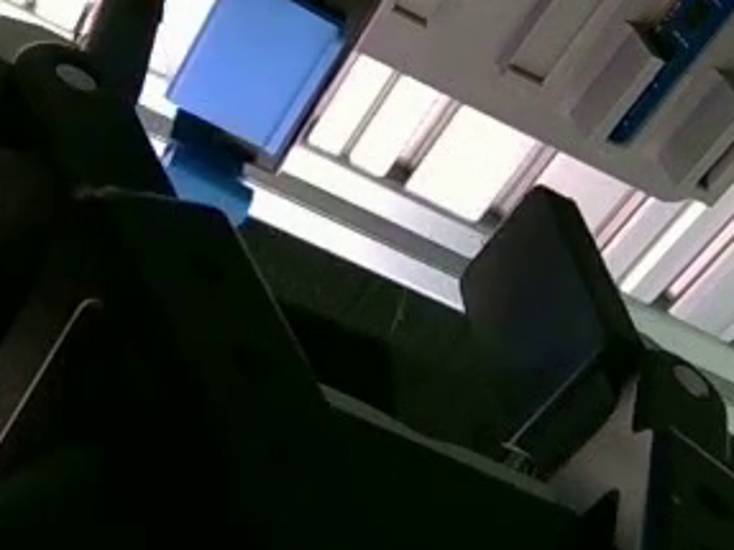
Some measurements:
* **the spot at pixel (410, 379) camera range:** 1.464m
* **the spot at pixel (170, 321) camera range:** 0.077m
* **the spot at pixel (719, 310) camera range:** 0.401m
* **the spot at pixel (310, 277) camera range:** 1.345m
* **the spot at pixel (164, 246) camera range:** 0.085m
